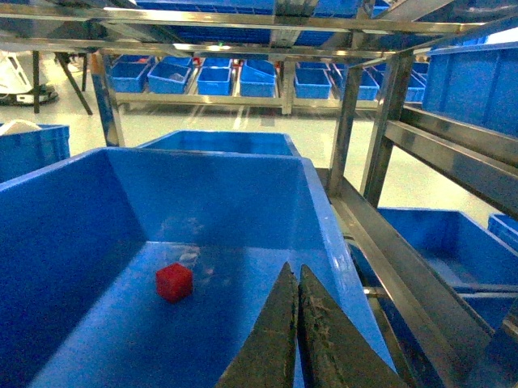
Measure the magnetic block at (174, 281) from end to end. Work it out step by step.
Actual size ≈ 5.3 cm
Edges: (174, 263), (174, 303)
Size in the image = 303 − 263 = 40 px
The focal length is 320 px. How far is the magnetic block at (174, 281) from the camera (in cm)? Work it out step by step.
Distance from the camera = focal length × actual size ÷ size in the image = 320 × 5.3 ÷ 40 = 42.4 cm
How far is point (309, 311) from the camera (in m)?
0.08
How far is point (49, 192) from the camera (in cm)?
40.2
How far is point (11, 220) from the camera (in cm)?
34.5
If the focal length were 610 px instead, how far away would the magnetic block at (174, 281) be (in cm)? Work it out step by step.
Distance from the camera = focal length × actual size ÷ size in the image = 610 × 5.3 ÷ 40 = 80.8 cm
